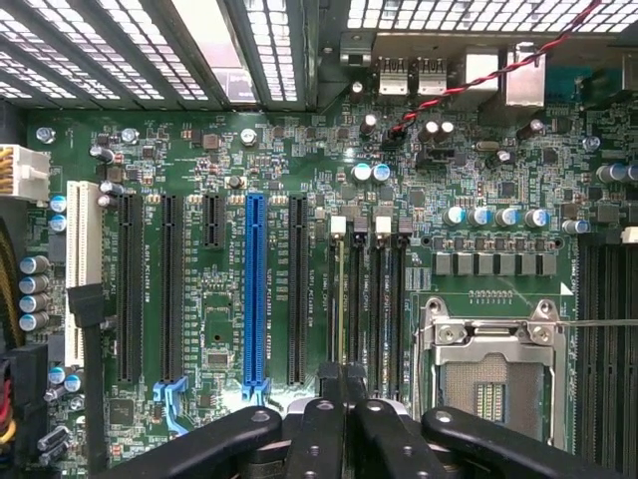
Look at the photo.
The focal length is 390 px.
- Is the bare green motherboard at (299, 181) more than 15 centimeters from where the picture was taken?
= yes
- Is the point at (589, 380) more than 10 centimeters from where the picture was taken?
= yes
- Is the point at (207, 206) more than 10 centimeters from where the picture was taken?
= yes
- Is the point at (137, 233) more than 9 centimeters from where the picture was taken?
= yes
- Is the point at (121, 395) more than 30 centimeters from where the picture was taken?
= no
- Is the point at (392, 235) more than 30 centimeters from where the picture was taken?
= no
